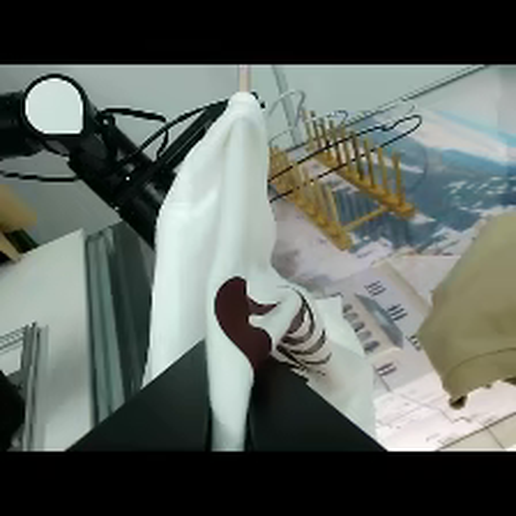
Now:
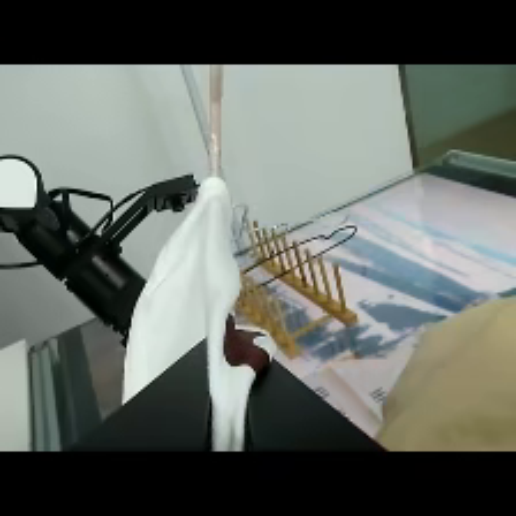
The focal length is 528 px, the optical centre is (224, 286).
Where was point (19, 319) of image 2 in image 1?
[76, 208]
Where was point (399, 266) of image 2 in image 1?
[466, 158]
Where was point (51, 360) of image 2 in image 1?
[107, 249]
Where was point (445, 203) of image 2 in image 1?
out of view
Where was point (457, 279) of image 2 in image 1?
out of view
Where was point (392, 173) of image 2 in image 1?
out of view
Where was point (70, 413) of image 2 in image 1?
[124, 297]
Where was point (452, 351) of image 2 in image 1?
[514, 240]
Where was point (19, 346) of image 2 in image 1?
[76, 235]
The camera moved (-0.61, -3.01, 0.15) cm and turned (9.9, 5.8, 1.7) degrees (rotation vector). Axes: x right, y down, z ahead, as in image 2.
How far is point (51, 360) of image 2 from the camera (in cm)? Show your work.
In image 1: (107, 249)
Lens distortion: small
With the camera's turn undone = (107, 249) rotated by (-9.9, -5.8, -1.7) degrees = (49, 345)
Disparity in y = 345 − 360 = -15 px
Pixels from centre = 345 − 286 = 59 px
Depth = (focal length × move down − pixels from centre × move ahead) ÷ disparity = (528 × (-3.01) − 59 × 0.15) ÷ (-15) = (-1589.28 − 8.85) ÷ (-15) = -1598.13 ÷ (-15) = 106.5 cm
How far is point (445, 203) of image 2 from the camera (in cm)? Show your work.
In image 1: out of view, so can't triangulate
Depth by eye ≈ 117.7 cm
